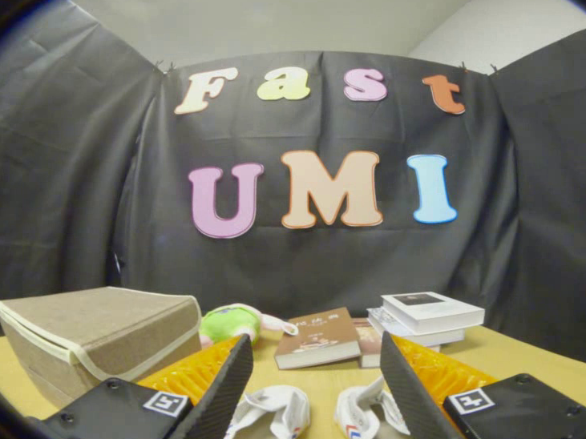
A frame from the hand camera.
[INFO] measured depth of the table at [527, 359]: 28.6 cm
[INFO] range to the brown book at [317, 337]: 48.3 cm
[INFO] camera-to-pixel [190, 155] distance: 103.1 cm
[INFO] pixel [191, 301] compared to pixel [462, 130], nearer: pixel [191, 301]
